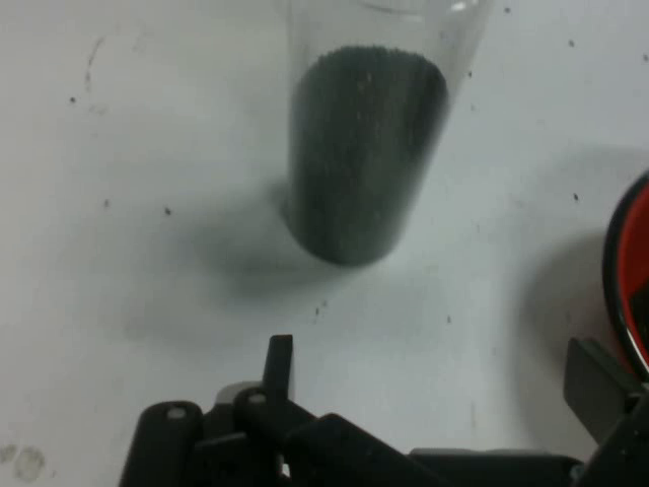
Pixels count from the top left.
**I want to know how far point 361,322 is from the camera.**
30.2 centimetres

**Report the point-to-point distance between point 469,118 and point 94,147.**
21.4 centimetres

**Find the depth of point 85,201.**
32.4 centimetres

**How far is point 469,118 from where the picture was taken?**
36.4 centimetres

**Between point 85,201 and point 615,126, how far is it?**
30.4 centimetres

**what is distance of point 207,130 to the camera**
34.9 centimetres

